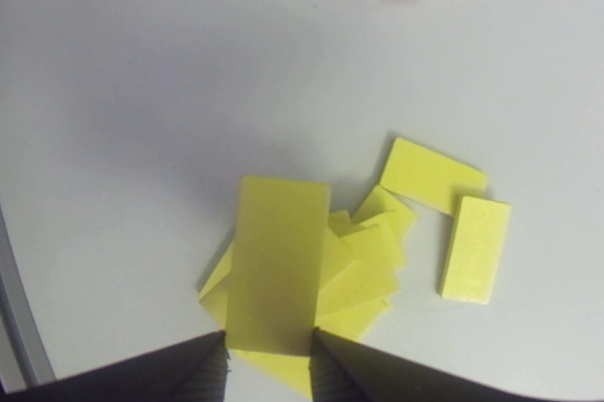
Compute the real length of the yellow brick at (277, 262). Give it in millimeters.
Approximately 48 mm.
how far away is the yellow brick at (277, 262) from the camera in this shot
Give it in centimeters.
Approximately 13 cm.
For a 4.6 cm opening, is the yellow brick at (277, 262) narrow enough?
Yep.
